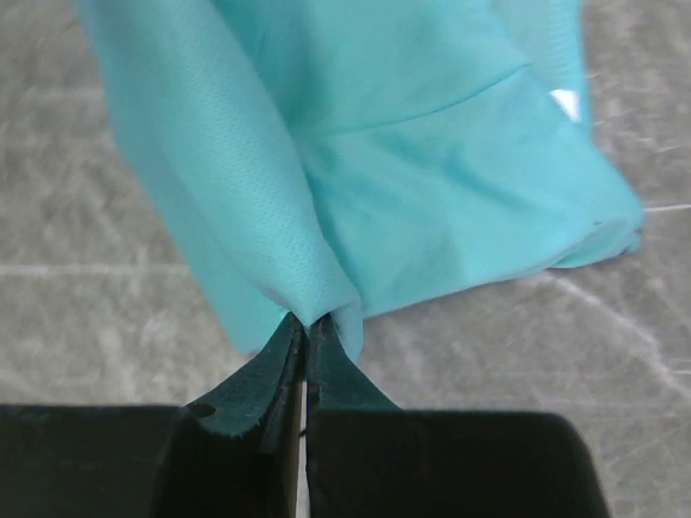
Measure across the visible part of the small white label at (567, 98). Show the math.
True size ≈ 1.7 cm
Edge pixels: (559, 89), (580, 114)
Apparent size = √((580 − 559)² + (114 − 89)²) = 33 px
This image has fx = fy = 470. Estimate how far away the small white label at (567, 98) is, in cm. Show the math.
Depth = focal length × true size / apparent size = 470 × 1.7 / 33 = 24.2 cm
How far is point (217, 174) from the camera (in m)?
0.138
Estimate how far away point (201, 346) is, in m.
0.295
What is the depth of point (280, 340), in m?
0.117
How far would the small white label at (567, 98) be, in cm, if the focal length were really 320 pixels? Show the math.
Depth = focal length × true size / apparent size = 320 × 1.7 / 33 = 16.5 cm
